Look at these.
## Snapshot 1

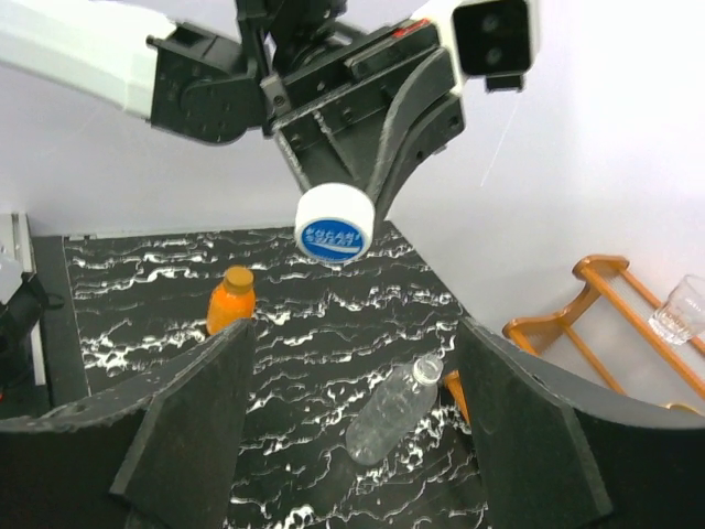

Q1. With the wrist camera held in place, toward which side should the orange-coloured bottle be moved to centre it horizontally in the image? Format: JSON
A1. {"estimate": "right"}

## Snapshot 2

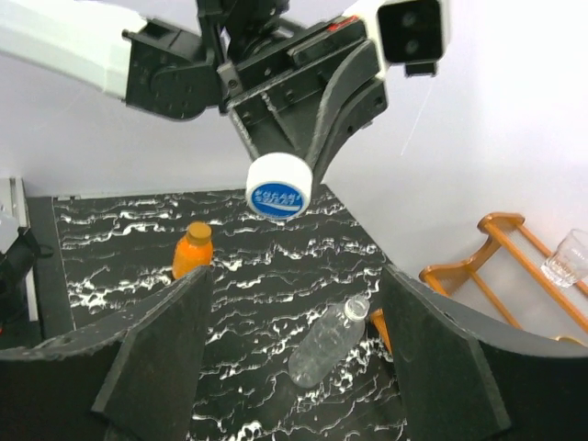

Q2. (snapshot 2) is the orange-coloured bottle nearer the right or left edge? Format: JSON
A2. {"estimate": "left"}

